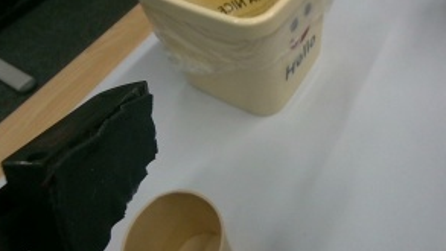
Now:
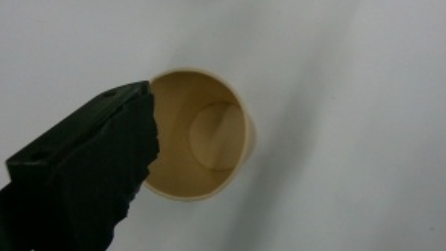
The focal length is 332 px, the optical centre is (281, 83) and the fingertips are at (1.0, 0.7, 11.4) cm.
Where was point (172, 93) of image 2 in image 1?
[166, 218]
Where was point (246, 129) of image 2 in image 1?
[223, 245]
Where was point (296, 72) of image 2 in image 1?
[278, 210]
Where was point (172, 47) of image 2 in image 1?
[174, 183]
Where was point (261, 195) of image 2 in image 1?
out of view
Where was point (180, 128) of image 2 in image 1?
out of view
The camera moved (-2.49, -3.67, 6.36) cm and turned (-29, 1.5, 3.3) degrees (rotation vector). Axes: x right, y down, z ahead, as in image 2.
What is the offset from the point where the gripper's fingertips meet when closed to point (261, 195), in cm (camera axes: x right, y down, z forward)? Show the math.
Same point in image 1: out of view, so can't triangulate
Depth: about 25.8 cm
Right of the camera = (x - centre x) * depth / focal length = (261 - 281) * 25.8 / 332 = -1.6 cm
Down from the camera = (y - centre y) * depth / focal length = (195 - 83) * 25.8 / 332 = 8.7 cm
Offset = (right, down, depth) - fingertips = (-1.6, 8.7, 25.8) - (1.0, 0.7, 11.4) = (-2.6, 8.0, 14.4) cm
Between the fingers? no
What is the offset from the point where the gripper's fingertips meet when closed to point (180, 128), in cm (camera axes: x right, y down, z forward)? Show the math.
Same point in image 1: out of view, so can't triangulate
Depth: about 25.7 cm
Right of the camera = (x - centre x) * depth / focal length = (180 - 281) * 25.7 / 332 = -7.8 cm
Down from the camera = (y - centre y) * depth / focal length = (128 - 83) * 25.7 / 332 = 3.5 cm
Offset = (right, down, depth) - fingertips = (-7.8, 3.5, 25.7) - (1.0, 0.7, 11.4) = (-8.8, 2.8, 14.3) cm
Between the fingers? no
